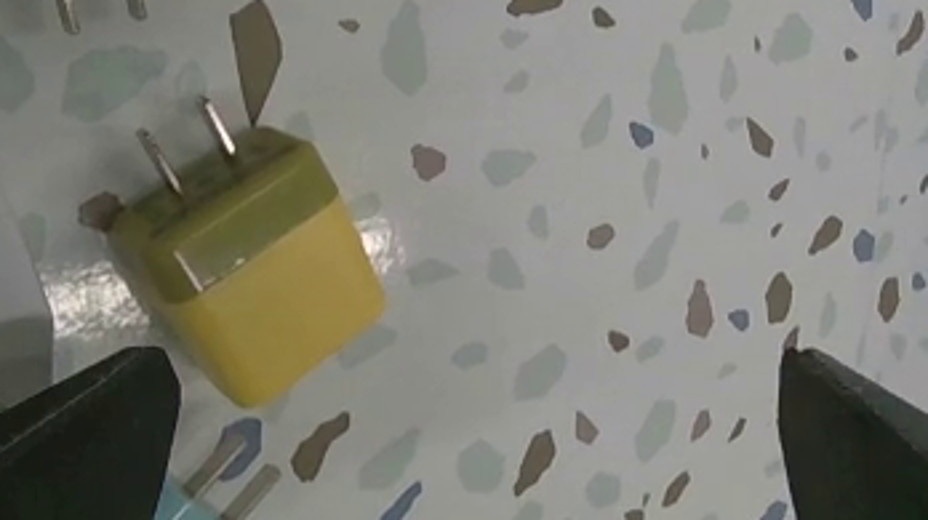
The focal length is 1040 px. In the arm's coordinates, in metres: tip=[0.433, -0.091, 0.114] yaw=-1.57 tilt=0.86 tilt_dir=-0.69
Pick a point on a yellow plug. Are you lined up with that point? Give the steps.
Yellow plug: at (246, 260)
Going straight down, the gripper lands at: (261, 248)
Gap right in the picture ≈ -0.003 m
Gap up in the picture ≈ -0.002 m
Picture right, in the arm's axes = (cos(yaw), sin(yaw)) = (cos(-1.57), sin(-1.57)) = (0.001, -1.000)
Picture up, in the arm's axes = (-sin(yaw), cos(yaw)) = (1.000, 0.001)
Move = gap right × picture right + gap up × picture up = -0.003 × (0.001, -1.000) + (-0.002) × (1.000, 0.001) = (-0.002, 0.003) m
Target = tip + move = (0.433, -0.091) + (-0.002, 0.003) = (0.431, -0.088) m
Length of the move = √((-0.002)² + 0.003²) = 0.004 m
Lined up (within 0.02 m)? 0.004 < 0.02, so yes
